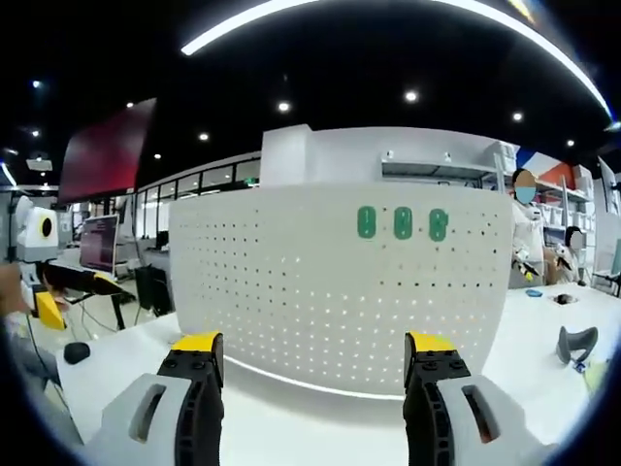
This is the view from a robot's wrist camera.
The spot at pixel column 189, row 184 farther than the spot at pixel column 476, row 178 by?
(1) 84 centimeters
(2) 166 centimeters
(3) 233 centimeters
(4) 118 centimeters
(3) 233 centimeters
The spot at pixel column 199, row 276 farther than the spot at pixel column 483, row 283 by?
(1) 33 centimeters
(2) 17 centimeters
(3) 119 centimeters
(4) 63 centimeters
(2) 17 centimeters
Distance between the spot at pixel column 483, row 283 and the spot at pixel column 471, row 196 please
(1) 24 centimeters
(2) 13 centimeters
(2) 13 centimeters
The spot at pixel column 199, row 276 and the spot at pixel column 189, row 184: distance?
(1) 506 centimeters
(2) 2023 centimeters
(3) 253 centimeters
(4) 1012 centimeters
(1) 506 centimeters
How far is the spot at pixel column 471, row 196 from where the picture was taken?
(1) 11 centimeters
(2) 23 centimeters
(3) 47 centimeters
(2) 23 centimeters
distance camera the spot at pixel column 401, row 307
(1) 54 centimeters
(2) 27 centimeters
(2) 27 centimeters
